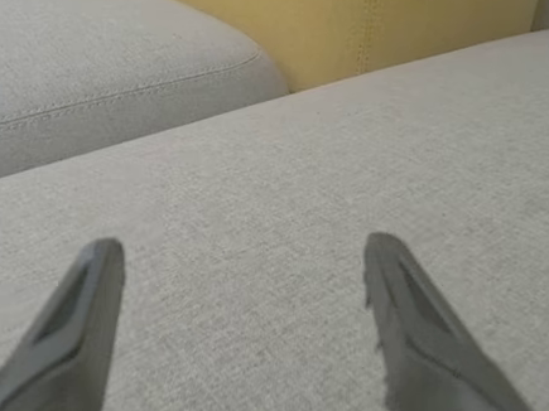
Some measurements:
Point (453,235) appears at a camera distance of 24.3 cm.
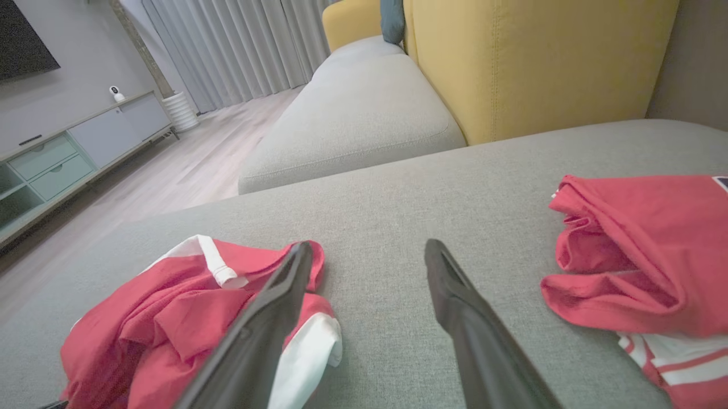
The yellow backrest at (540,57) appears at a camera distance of 43.6 cm.
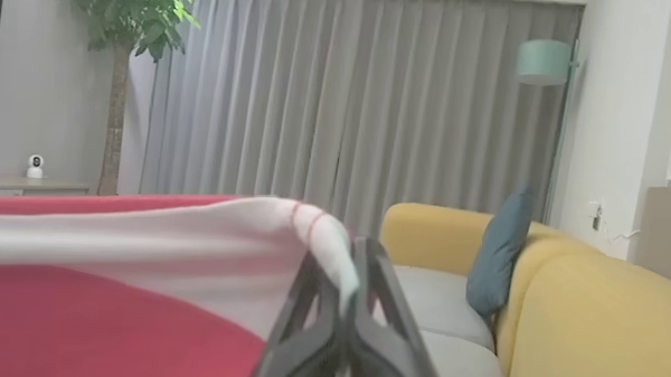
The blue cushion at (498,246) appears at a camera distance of 185.7 cm.
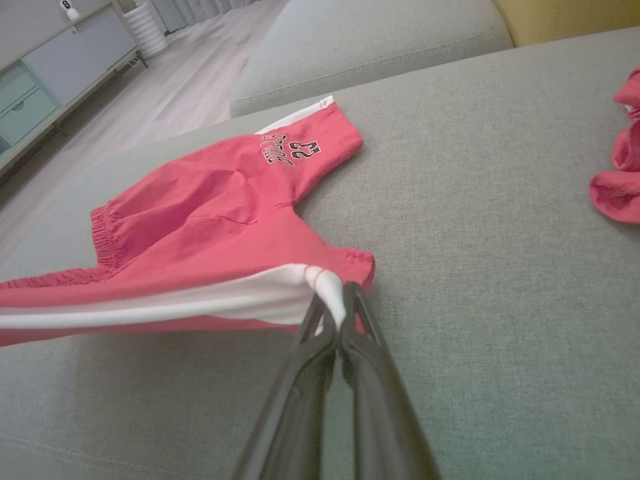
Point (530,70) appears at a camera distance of 33.7 cm.
